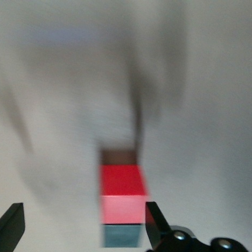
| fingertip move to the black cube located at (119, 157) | Right 2.9 cm; up 3.3 cm; forward 2.6 cm. |
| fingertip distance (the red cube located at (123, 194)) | 3.3 cm. |
